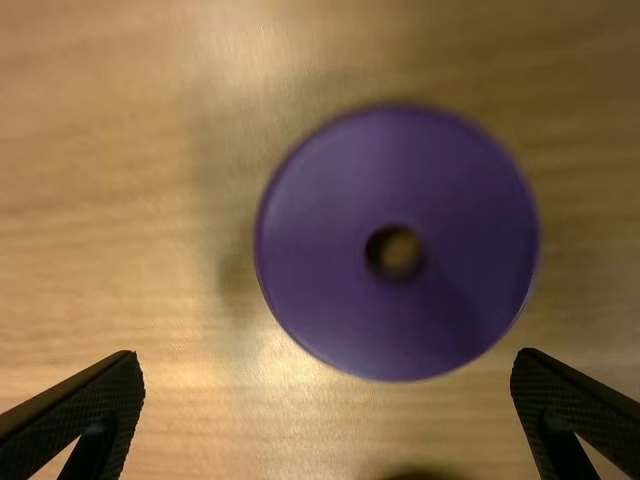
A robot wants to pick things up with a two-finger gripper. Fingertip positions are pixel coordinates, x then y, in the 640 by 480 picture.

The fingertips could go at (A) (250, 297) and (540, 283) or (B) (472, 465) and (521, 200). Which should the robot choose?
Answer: A

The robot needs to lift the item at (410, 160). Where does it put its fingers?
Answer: [[248, 287], [542, 190]]

